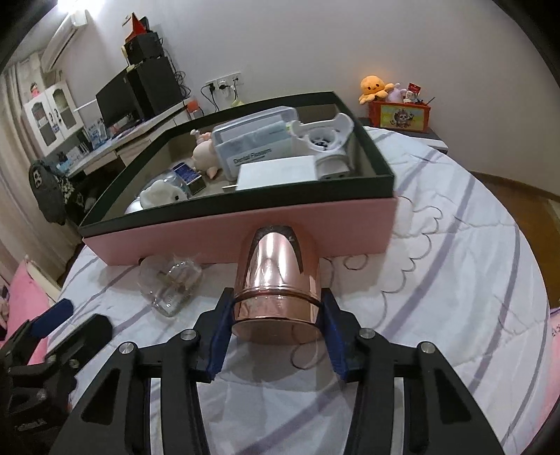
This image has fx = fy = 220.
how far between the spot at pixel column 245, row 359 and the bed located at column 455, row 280 Just about 14.1 centimetres.
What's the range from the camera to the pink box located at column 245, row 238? The depth is 12.7 centimetres.
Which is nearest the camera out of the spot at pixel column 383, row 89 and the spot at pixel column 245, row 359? Looks like the spot at pixel column 245, row 359.
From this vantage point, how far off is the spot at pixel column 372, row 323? Close to 10.5 centimetres.
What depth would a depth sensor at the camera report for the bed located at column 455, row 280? 10.3 centimetres, roughly.
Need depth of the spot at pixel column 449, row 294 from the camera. Depth: 9.9 centimetres.
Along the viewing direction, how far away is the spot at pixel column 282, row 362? The depth is 10.4 centimetres.
